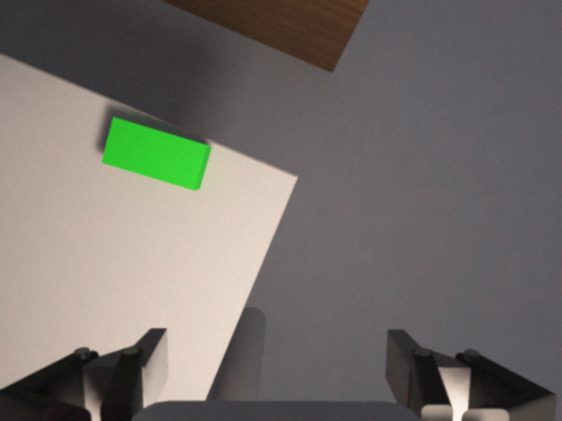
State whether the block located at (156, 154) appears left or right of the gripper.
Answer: left
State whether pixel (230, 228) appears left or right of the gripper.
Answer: left
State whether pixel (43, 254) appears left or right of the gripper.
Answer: left
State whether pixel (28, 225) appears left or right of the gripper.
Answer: left
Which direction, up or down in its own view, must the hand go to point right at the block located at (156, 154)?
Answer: up
